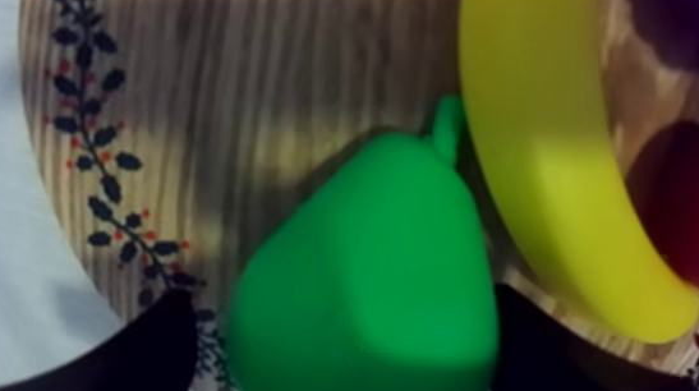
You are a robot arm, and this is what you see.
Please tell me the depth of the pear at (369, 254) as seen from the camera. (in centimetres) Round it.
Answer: 10 centimetres
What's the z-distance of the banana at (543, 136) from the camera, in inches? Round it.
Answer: 4 inches
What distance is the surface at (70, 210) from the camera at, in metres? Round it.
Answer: 0.13 metres
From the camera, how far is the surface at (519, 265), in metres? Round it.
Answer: 0.16 metres
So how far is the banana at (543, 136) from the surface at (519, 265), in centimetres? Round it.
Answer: 7 centimetres
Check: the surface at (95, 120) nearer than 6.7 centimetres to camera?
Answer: no
